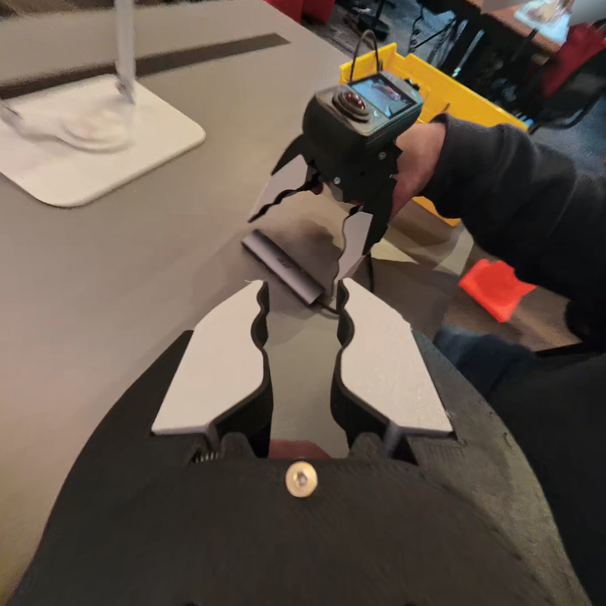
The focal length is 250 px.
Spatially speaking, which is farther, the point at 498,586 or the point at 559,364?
the point at 559,364

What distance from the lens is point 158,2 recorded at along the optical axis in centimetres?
191.4

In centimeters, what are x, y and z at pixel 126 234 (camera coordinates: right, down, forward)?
(-19.0, -7.4, 27.4)

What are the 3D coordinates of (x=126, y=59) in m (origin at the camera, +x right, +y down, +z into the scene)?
(-0.215, -0.296, 0.309)

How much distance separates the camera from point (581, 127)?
329.2 centimetres

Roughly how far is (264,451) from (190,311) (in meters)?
0.148

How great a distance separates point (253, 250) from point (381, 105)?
18.1 cm

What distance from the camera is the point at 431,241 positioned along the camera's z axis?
15.70 inches

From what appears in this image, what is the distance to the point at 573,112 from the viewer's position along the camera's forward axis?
181.8 centimetres

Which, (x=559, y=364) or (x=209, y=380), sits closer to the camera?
(x=209, y=380)

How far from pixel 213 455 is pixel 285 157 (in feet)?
0.849

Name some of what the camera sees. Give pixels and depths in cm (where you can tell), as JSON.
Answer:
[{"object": "pale upright post", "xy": [124, 49], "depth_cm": 29.8}, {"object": "grey hub", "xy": [282, 265], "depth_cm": 28.8}, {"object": "dark sleeve", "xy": [511, 183], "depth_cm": 25.0}, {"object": "yellow bin", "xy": [436, 85], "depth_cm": 46.5}, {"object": "black cable", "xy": [330, 309]}, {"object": "dark strip", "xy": [164, 59], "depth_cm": 43.1}]

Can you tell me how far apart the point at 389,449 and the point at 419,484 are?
0.016 meters

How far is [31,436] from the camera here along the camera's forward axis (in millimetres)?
186

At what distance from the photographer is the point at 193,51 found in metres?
0.464

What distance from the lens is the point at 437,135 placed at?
9.47 inches

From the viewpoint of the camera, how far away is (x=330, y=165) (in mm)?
230

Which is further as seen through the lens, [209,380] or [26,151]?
[26,151]
